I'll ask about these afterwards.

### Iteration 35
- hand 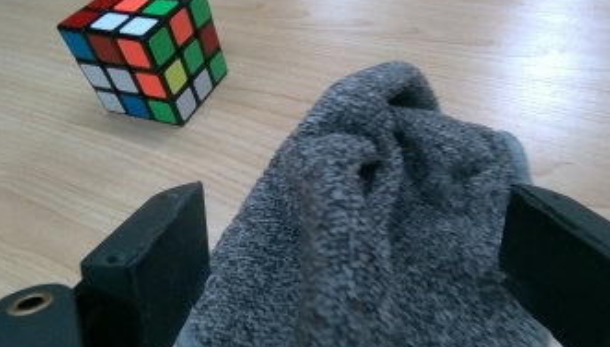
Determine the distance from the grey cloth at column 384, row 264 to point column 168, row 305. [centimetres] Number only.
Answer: 5.8
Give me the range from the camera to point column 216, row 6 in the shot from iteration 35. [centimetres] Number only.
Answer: 32.7

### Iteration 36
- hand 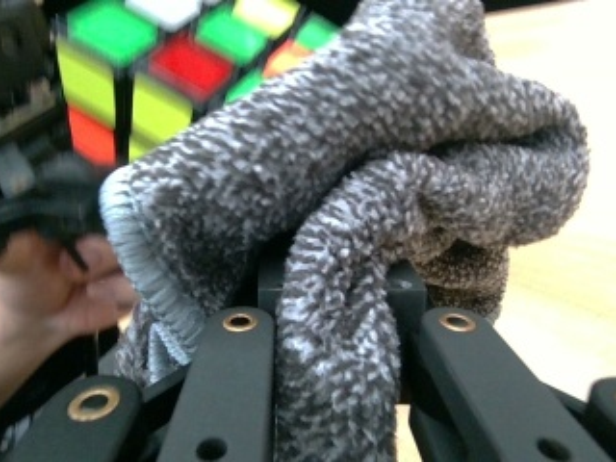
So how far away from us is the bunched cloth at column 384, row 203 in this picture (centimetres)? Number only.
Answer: 7.9
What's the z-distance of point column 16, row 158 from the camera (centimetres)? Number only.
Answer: 13.8
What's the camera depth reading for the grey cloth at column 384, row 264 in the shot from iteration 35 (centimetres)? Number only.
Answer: 10.9
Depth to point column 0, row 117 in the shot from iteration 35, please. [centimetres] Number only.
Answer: 25.8
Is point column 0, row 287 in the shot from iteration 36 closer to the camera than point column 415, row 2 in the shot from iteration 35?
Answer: Yep.
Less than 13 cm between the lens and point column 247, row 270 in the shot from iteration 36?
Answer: Yep.
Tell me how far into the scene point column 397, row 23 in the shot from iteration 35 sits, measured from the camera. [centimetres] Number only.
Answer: 28.4
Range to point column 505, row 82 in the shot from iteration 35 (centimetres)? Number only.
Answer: 23.0
